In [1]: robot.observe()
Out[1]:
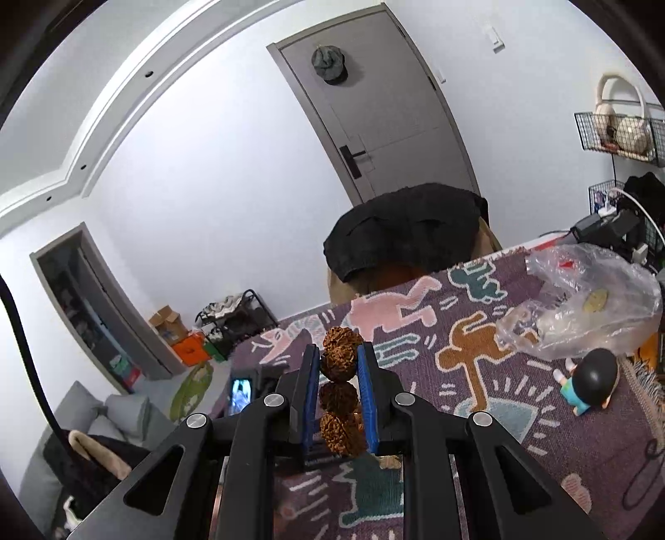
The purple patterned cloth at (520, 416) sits 0.23 metres from the camera.
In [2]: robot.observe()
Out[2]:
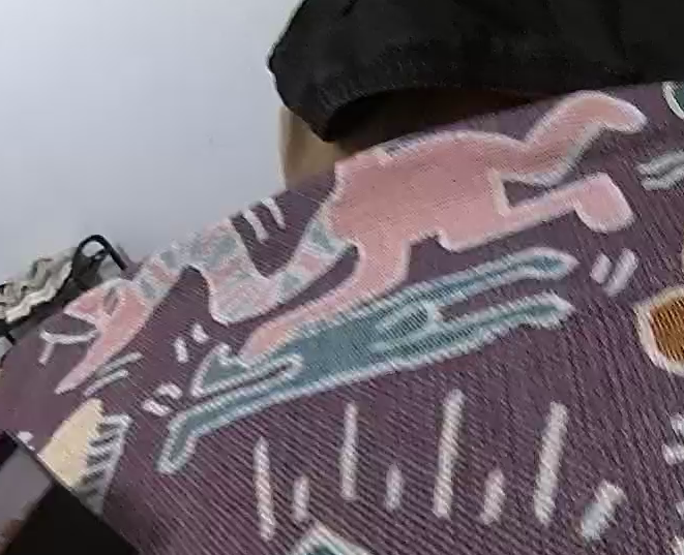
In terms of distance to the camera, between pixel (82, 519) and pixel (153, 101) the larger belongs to pixel (153, 101).
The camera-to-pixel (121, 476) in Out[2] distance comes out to 0.34 metres.
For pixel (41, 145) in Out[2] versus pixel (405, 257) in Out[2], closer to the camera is pixel (405, 257) in Out[2].
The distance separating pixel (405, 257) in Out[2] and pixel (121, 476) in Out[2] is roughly 0.21 metres.
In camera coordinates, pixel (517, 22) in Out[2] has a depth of 0.56 metres.
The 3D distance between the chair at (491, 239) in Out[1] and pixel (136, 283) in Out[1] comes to 3.05 metres.
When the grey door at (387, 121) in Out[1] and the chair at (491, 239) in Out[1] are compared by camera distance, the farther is the grey door.
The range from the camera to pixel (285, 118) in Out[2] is 0.66 metres.
